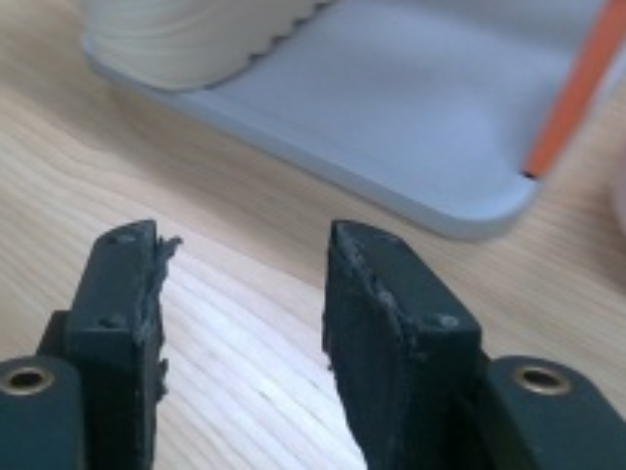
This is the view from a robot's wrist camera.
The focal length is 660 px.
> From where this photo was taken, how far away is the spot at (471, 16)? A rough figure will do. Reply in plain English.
As far as I can tell, the spot at (471, 16) is 32 centimetres from the camera.
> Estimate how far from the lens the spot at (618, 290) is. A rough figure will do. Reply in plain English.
The z-distance from the camera to the spot at (618, 290) is 24 centimetres.
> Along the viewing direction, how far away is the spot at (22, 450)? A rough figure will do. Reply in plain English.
In camera coordinates, the spot at (22, 450) has a depth of 6 centimetres.
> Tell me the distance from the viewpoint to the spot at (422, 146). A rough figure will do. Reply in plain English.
The spot at (422, 146) sits 28 centimetres from the camera.
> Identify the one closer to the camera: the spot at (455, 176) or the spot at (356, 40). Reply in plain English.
Between the spot at (356, 40) and the spot at (455, 176), the nearer to the camera turns out to be the spot at (455, 176).
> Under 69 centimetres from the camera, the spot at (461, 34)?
Yes.
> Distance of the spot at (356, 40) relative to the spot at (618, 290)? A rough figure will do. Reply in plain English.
From the spot at (618, 290) to the spot at (356, 40) it is 16 centimetres.
